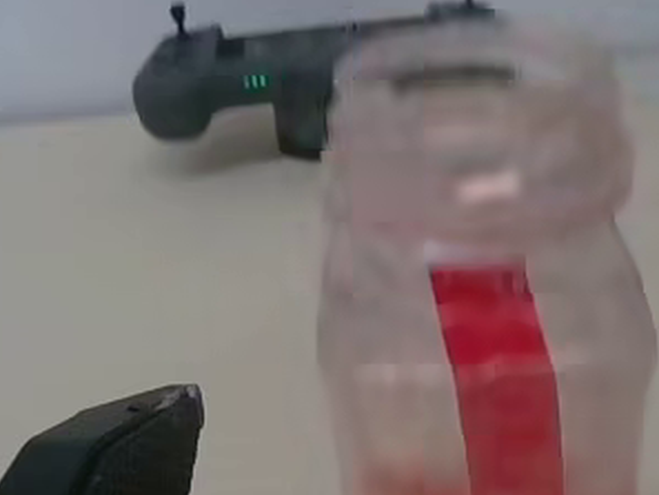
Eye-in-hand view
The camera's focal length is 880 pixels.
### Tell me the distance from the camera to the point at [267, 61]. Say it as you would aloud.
Four hundred seventy-nine millimetres

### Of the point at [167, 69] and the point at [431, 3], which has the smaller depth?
The point at [167, 69]

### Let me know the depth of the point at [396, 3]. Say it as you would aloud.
Five hundred seventy-six millimetres

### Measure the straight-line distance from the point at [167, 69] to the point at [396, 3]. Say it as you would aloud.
One hundred seventy-three millimetres

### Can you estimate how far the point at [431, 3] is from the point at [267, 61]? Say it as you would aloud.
One hundred fifty-two millimetres

